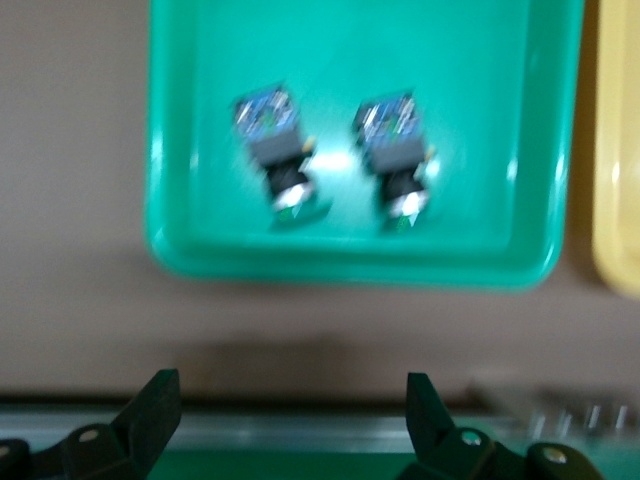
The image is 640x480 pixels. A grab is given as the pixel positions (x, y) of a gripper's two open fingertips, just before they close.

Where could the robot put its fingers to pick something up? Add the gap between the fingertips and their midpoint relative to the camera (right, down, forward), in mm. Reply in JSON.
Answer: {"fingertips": [[349, 176], [434, 152]], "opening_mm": 57, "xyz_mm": [44, -49, 246]}

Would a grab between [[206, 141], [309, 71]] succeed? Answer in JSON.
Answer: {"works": true}

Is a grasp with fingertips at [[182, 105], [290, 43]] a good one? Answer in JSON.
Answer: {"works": false, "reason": "misses"}

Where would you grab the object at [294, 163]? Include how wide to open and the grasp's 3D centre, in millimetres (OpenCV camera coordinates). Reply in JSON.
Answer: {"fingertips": [[242, 175], [323, 140]], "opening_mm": 56, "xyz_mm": [-25, -53, 244]}

